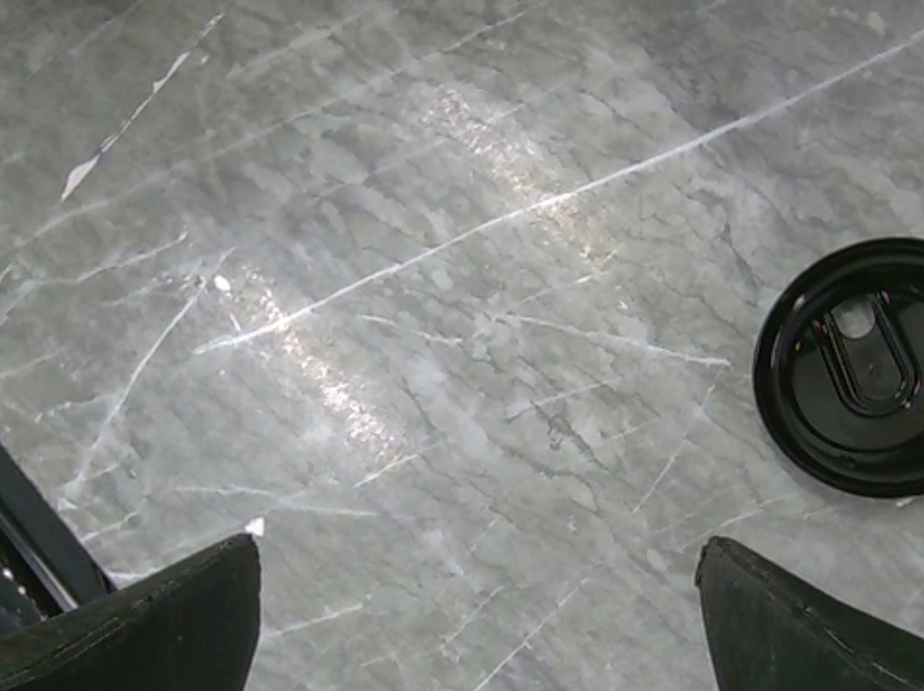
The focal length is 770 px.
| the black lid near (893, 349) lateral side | right |
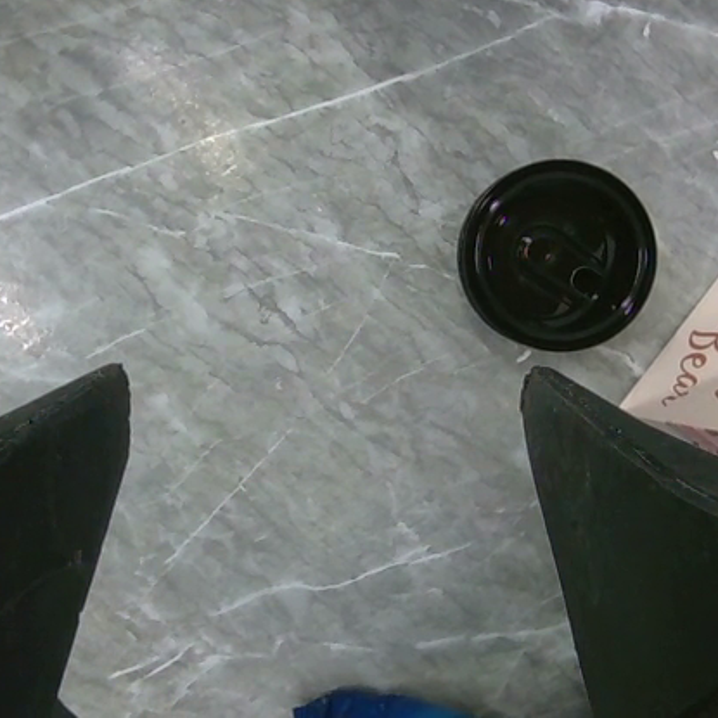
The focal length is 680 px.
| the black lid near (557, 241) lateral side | right |
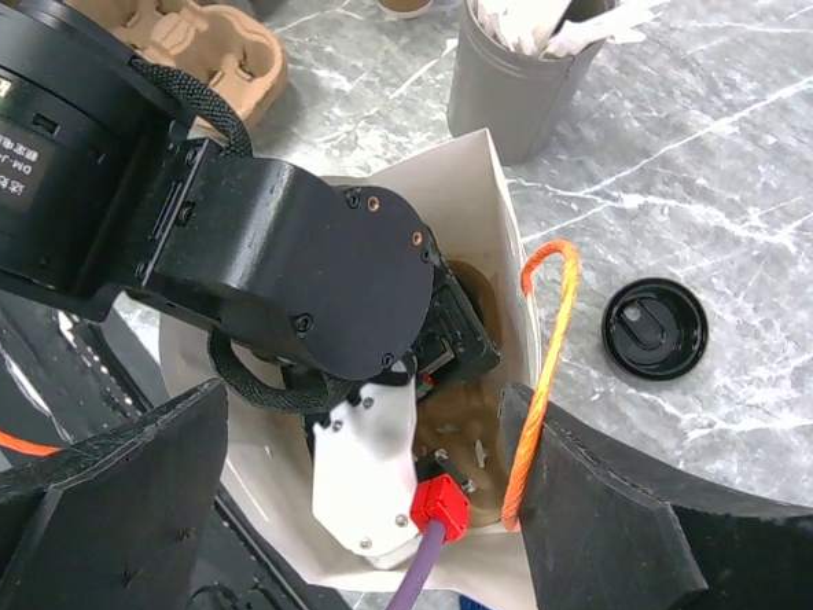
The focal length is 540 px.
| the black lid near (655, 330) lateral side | right |
